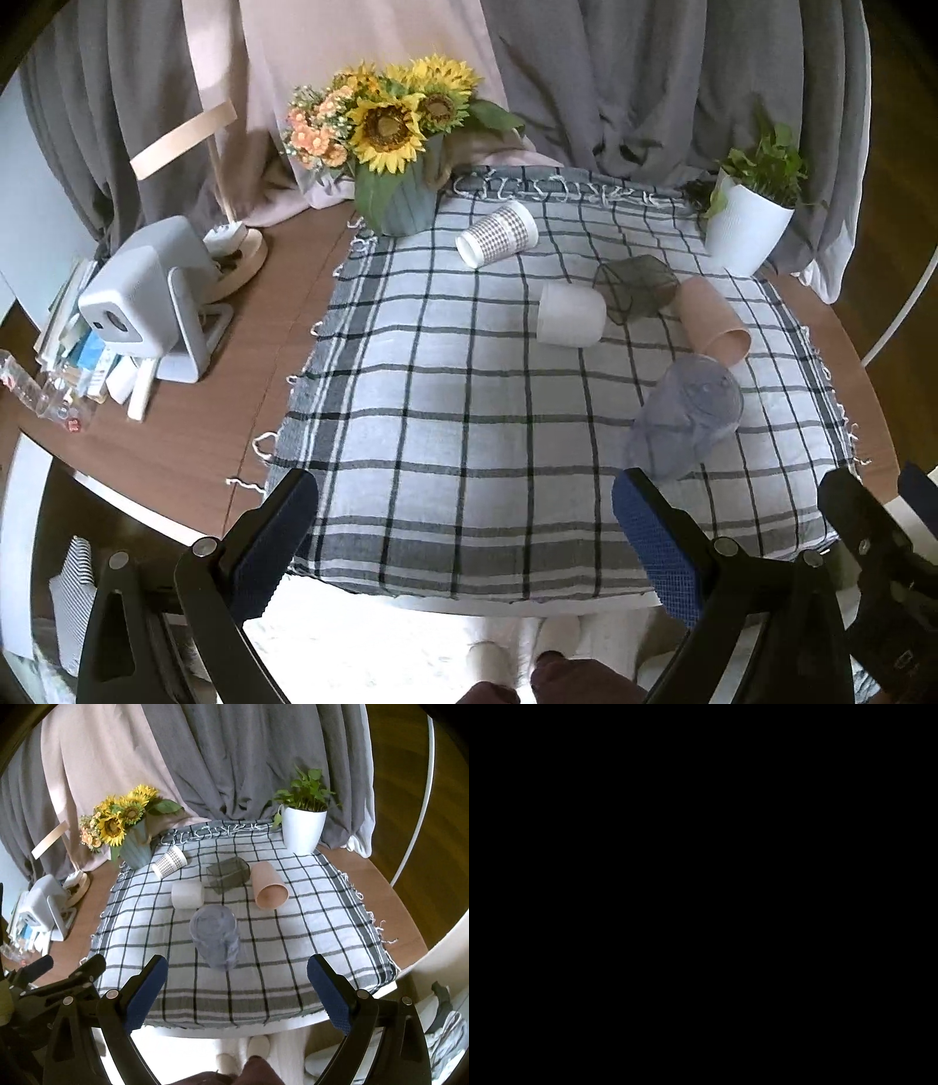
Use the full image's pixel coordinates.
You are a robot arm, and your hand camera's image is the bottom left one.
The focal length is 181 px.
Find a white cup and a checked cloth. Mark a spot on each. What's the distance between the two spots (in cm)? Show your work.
White cup: at (186, 894), depth: about 37.8 cm
Checked cloth: at (263, 938), depth: about 35.5 cm
Difference in the image plane: about 18.4 cm
Depth difference = 37.8 - 35.5 = 2.3 cm
Total distance = sqrt(difference in the image plane^2 + depth difference^2) = sqrt(18.4^2 + 2.3^2) = 18.5 cm
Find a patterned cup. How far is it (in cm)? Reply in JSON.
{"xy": [169, 862], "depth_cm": 47.9}
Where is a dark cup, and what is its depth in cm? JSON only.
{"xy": [228, 875], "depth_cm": 41.6}
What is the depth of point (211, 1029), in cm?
26.9
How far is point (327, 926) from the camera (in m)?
0.36
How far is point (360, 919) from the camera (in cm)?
35.6
